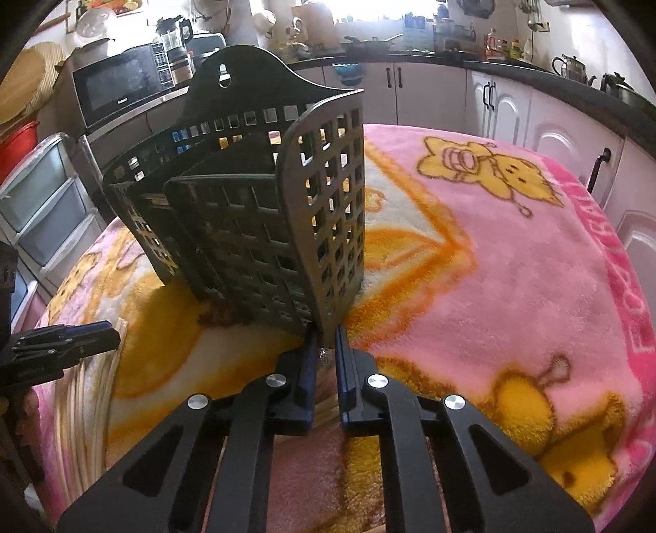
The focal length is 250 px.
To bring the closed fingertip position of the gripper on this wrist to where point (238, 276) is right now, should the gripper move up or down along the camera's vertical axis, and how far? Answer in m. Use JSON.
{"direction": "up", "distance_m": 0.033}

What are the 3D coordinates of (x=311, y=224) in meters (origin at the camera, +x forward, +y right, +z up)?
(0.088, -0.005, 0.016)

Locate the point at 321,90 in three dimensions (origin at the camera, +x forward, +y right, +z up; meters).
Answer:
(0.102, -0.002, 0.089)

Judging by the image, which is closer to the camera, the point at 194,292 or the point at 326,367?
the point at 326,367

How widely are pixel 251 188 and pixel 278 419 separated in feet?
0.236

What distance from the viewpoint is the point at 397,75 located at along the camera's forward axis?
1041mm

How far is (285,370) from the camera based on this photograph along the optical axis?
88mm

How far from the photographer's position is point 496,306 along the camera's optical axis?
139mm

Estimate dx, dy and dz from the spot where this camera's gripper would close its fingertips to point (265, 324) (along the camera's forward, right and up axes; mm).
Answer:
(28, -40, 1)

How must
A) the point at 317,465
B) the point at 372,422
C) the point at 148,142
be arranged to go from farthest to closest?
the point at 148,142, the point at 317,465, the point at 372,422

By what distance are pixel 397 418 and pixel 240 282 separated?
4.02 inches

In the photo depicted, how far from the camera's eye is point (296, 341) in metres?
0.147

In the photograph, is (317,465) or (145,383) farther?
(145,383)

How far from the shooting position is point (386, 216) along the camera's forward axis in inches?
8.52

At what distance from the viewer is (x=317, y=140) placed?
7.6 cm

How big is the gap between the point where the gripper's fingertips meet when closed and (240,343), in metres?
0.061

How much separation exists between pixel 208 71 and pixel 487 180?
0.304m

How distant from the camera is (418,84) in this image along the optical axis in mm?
1044

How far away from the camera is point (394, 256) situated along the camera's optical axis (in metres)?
0.183

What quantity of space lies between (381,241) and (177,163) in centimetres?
15.9

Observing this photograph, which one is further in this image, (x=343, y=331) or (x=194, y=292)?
(x=194, y=292)

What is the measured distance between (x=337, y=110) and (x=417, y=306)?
0.121 meters

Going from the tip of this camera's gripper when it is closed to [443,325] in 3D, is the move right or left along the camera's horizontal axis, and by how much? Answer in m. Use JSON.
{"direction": "right", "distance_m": 0.071}

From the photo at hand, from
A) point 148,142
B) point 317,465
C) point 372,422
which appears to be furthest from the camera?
point 148,142

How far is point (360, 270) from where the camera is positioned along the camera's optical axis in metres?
0.161

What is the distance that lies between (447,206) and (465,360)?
15.2 cm

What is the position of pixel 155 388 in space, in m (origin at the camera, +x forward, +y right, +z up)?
(0.132, -0.119, -0.083)
